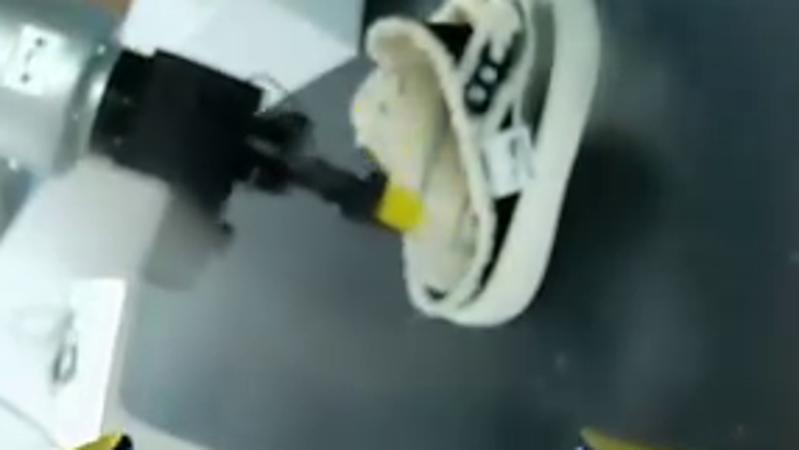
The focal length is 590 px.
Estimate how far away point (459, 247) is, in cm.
35.5
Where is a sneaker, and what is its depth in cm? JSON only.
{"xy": [470, 107], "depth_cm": 31.0}
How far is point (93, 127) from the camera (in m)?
0.27
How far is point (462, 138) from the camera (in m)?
0.31
